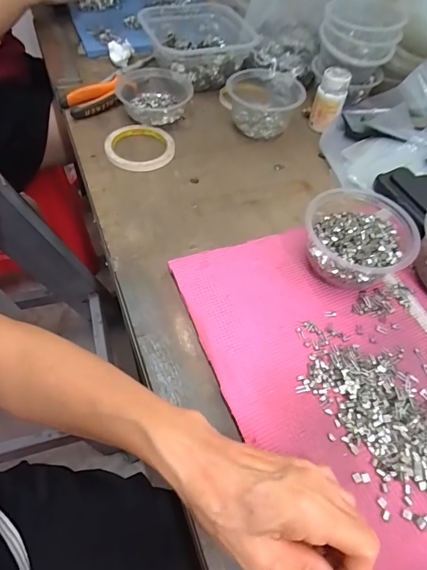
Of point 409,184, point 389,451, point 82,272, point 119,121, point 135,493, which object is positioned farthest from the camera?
point 82,272

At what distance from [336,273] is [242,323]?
11.0 cm

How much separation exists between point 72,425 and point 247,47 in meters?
0.599

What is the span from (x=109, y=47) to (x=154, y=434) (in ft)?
2.237

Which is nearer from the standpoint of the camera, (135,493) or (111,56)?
(135,493)

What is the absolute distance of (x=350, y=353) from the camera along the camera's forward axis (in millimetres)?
372

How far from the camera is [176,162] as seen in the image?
54.2cm

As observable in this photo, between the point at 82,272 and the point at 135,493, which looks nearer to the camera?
the point at 135,493

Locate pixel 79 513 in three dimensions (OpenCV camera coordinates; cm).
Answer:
(-15.5, 26.2, 43.7)

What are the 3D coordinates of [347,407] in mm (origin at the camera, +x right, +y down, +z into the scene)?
(119, 109, 339)

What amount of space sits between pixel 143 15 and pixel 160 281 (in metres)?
0.526

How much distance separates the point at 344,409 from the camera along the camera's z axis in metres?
0.338

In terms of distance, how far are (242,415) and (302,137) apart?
1.463ft

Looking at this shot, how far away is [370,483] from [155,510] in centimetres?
26.0

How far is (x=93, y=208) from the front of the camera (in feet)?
1.595

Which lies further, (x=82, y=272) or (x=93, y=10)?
(x=82, y=272)

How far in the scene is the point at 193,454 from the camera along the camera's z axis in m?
0.241

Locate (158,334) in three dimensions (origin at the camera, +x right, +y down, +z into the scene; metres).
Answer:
(-0.056, 0.050, 0.385)

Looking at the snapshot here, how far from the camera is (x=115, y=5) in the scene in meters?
0.811

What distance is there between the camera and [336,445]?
0.323m

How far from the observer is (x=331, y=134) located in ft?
1.925

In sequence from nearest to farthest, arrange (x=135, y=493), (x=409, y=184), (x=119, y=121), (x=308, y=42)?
(x=135, y=493) < (x=409, y=184) < (x=119, y=121) < (x=308, y=42)

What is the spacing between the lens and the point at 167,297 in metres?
0.411
